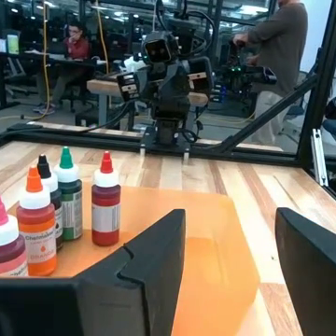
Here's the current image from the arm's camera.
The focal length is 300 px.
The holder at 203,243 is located 12.7 inches from the end effector's fingertips.
